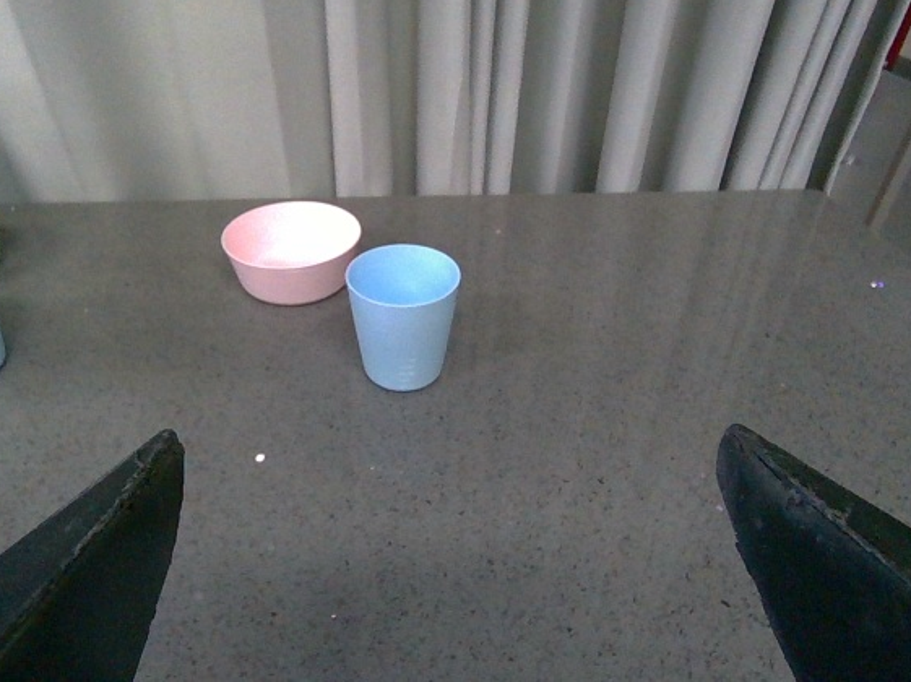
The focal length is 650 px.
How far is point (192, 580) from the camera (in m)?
0.334
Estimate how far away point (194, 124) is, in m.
0.692
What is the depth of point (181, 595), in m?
0.327
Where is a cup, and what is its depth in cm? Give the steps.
Pixel: (403, 284)
Edges: (403, 244), (403, 390)
Size in pixels = 390 - 244 = 146 px
Physical size ≈ 10.4 cm
Depth = focal length × physical size / size in pixels = 650 × 10.4 / 146 = 46.3 cm
